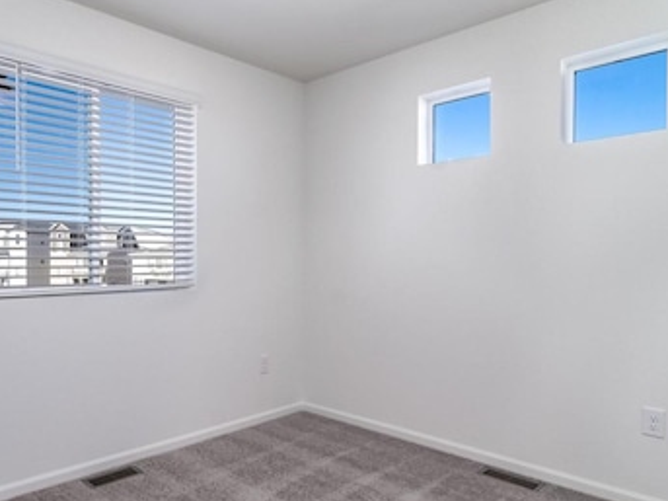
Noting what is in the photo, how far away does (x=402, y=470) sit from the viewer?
2.89 m

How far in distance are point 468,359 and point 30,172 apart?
2615 mm

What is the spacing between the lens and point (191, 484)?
2.54m

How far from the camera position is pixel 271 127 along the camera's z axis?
12.3 ft

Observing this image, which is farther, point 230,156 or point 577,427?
point 230,156

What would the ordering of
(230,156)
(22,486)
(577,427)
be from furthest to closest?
(230,156) > (577,427) > (22,486)

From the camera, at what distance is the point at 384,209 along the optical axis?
3536mm

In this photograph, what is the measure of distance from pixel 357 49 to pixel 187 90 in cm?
113

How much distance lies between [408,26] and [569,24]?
822mm

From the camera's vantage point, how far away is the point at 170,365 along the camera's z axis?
3031 millimetres

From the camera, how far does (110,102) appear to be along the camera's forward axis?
275cm

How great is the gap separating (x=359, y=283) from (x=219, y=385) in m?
1.18

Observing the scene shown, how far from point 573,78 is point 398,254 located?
1.35 meters

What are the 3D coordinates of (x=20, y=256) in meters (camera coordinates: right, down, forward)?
(-1.56, 0.03, 2.36)

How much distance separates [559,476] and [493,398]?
475 millimetres

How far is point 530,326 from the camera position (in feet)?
9.68

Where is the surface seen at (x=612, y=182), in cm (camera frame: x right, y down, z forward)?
(131, -33, 273)

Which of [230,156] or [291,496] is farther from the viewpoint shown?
[230,156]

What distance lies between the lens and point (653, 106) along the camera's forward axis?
271 centimetres

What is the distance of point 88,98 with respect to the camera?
2.64 metres

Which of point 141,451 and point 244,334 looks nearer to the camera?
point 141,451

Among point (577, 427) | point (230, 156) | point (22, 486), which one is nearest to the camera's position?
point (22, 486)

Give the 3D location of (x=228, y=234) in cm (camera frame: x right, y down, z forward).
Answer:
(-74, -11, 342)
